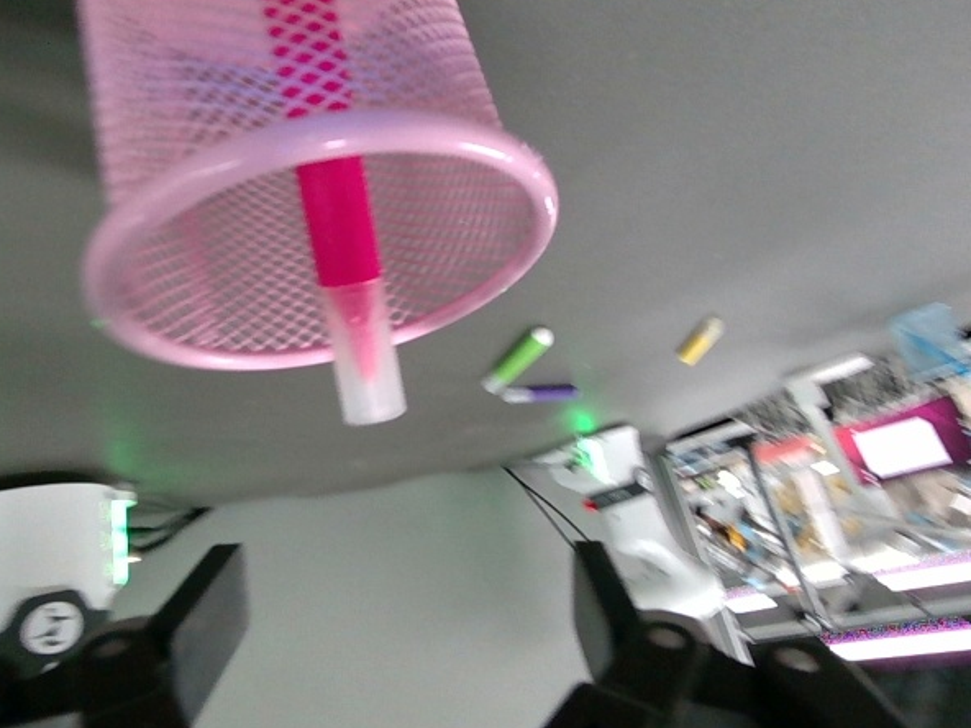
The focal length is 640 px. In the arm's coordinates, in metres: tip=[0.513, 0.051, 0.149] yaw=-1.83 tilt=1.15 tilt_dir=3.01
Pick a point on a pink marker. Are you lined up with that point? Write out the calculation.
Pink marker: at (332, 228)
Spot straight below the gripper: (297, 125)
Error right in the image ≈ 0.006 m
Error up in the image ≈ 0.056 m (measured in the arm's xy plane; from this camera angle, the point appears below the landing spot)
Image right, in the arm's axes = (cos(yaw), sin(yaw)) = (cos(-1.83), sin(-1.83)) = (-0.256, -0.967)
Image up, in the arm's axes = (-sin(yaw), cos(yaw)) = (0.967, -0.256)
Move = error right × image right + error up × image up = 0.006 × (-0.256, -0.967) + 0.056 × (0.967, -0.256) = (0.053, -0.020) m
Goal = tip + move = (0.513, 0.051) + (0.053, -0.020) = (0.566, 0.031) m
Length of the move = √(0.053² + (-0.020)²) = 0.057 m
Lined up (within 0.02 m)? 0.057 ≥ 0.02, so no
